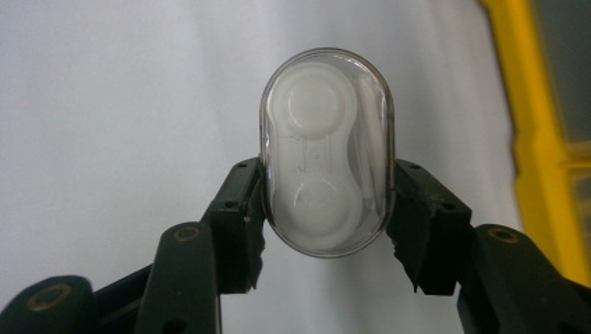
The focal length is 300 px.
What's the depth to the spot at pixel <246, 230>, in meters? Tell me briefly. The camera sees the spot at pixel <246, 230> at a depth of 0.073 m.
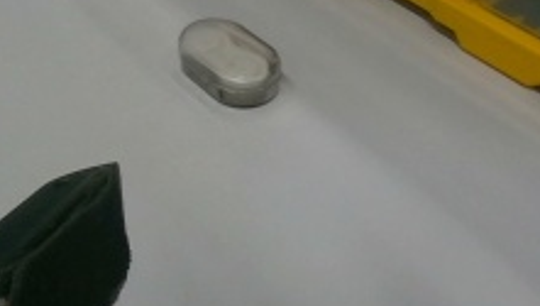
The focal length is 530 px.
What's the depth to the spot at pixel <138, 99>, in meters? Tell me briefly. The camera sees the spot at pixel <138, 99> at a depth of 0.287 m.
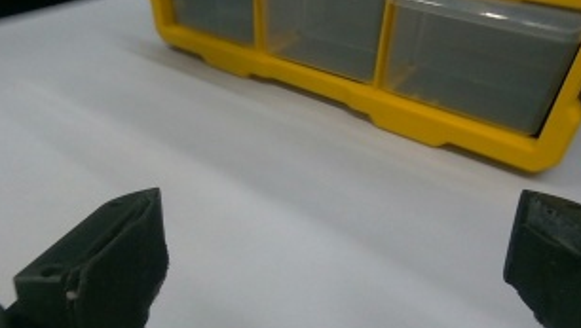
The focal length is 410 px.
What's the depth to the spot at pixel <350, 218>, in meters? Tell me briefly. The camera sees the spot at pixel <350, 218> at a depth of 0.250 m.
